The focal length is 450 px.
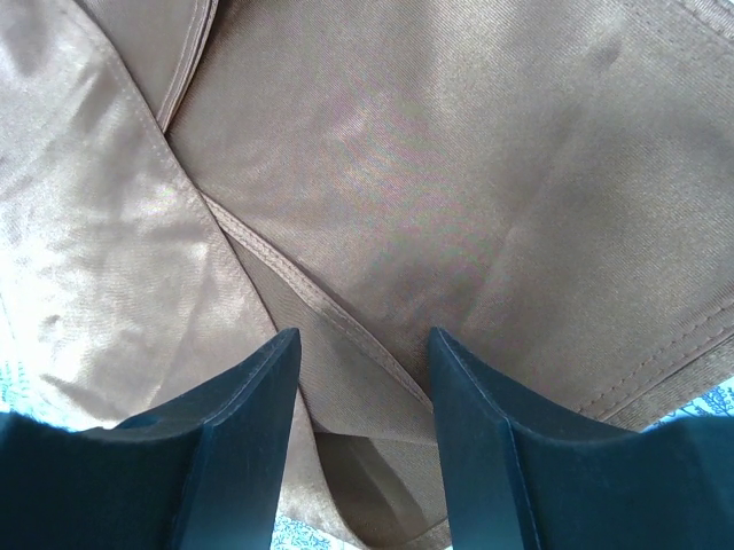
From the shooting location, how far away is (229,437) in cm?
7.5

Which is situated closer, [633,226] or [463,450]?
[463,450]

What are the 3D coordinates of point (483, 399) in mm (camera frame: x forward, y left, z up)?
(86, -22, -23)

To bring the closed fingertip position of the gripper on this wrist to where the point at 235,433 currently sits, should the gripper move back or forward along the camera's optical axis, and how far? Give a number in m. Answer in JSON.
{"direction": "back", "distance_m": 0.071}

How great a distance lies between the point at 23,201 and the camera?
0.22 metres

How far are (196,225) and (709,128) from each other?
18.0 centimetres

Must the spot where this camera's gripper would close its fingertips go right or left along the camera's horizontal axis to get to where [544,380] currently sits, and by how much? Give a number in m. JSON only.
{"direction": "right", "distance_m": 0.057}

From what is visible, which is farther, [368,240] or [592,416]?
[368,240]

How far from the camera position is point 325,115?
159 mm

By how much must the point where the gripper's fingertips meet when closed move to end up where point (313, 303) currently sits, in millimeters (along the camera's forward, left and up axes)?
(26, 19, 10)

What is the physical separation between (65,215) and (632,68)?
0.782ft

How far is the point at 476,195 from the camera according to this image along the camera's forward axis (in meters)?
0.14

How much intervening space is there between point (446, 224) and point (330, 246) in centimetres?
4.5

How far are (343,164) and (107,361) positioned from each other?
0.17 m

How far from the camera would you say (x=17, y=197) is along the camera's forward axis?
221 mm

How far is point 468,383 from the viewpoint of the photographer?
0.10 metres

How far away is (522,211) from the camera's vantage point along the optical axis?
0.14m

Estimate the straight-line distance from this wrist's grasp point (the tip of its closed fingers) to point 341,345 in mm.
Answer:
26

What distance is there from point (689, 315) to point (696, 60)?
0.215ft

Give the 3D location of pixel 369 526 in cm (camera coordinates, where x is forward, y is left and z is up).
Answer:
(17.9, -0.1, -9.9)

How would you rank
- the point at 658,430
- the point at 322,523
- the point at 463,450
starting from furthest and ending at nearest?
the point at 322,523 → the point at 463,450 → the point at 658,430

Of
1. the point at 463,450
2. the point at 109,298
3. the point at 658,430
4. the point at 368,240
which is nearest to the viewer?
the point at 658,430

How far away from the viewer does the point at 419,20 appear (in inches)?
5.46

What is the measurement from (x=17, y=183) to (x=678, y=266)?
277mm

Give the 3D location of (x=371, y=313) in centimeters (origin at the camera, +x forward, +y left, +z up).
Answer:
(16.5, -0.1, -1.2)

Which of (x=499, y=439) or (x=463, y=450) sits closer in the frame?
(x=499, y=439)

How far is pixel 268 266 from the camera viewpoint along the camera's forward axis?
0.18 meters
